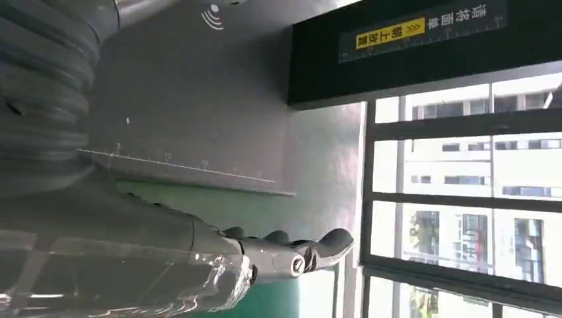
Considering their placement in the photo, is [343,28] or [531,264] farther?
[531,264]

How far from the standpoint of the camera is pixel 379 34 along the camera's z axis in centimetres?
37.9

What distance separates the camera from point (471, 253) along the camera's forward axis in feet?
6.644

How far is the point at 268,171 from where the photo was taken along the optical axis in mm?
422

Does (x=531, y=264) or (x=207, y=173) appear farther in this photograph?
(x=531, y=264)

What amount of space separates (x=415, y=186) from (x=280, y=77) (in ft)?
7.283

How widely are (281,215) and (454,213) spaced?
212.2 centimetres

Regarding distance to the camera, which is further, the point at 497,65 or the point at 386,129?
the point at 386,129

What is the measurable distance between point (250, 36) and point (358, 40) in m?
0.150

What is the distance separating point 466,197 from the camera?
2.091m

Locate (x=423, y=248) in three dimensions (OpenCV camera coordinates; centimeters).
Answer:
(110.4, 67.4, 221.0)

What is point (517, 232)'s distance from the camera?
6.249ft

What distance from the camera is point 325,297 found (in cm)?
68.7

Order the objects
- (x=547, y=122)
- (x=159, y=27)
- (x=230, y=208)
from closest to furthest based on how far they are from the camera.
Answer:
(x=159, y=27) → (x=230, y=208) → (x=547, y=122)

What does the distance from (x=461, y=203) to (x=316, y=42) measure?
84.52 inches

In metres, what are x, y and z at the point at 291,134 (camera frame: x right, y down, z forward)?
(0.018, -0.045, 0.487)

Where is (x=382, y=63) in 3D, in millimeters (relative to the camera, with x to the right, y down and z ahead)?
(132, -128, 373)

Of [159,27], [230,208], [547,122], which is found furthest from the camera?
[547,122]

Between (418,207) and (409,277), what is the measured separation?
1.776 ft

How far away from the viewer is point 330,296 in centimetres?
71.1

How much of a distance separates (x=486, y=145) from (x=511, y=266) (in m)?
0.854

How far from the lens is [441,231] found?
2.164 metres

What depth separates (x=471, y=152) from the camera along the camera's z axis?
7.117ft
